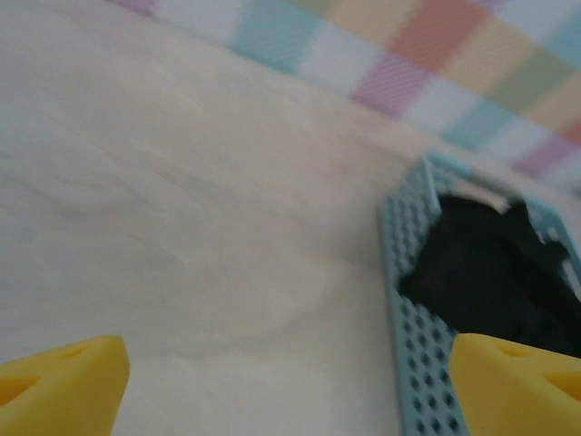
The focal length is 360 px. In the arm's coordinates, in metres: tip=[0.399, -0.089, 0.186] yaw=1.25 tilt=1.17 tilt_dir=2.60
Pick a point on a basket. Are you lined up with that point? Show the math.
Basket: at (422, 336)
Spot straight below the gripper: (162, 432)
Offset right in the image ≈ 0.183 m
Offset up in the image ≈ 0.071 m
Image right, in the arm's axes = (cos(yaw), sin(yaw)) = (cos(1.25), sin(1.25)) = (0.315, 0.949)
Image up, in the arm's axes = (-sin(yaw), cos(yaw)) = (-0.949, 0.315)
Move = offset right × image right + offset up × image up = 0.183 × (0.315, 0.949) + 0.071 × (-0.949, 0.315) = (-0.010, 0.196) m
Target = tip + move = (0.399, -0.089) + (-0.010, 0.196) = (0.389, 0.107) m
Length of the move = √((-0.010)² + 0.196²) = 0.196 m
Lined up (within 0.02 m)? 0.196 ≥ 0.02, so no
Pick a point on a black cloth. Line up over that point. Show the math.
Black cloth: at (485, 274)
Spot straight below the gripper: (162, 432)
Offset right in the image ≈ 0.199 m
Offset up in the image ≈ 0.101 m
Image right, in the arm's axes = (cos(yaw), sin(yaw)) = (cos(1.25), sin(1.25)) = (0.315, 0.949)
Image up, in the arm's axes = (-sin(yaw), cos(yaw)) = (-0.949, 0.315)
Move = offset right × image right + offset up × image up = 0.199 × (0.315, 0.949) + 0.101 × (-0.949, 0.315) = (-0.033, 0.221) m
Target = tip + move = (0.399, -0.089) + (-0.033, 0.221) = (0.366, 0.132) m
Length of the move = √((-0.033)² + 0.221²) = 0.223 m
Lined up before moving (within 0.02 m)? 0.223 ≥ 0.02, so no
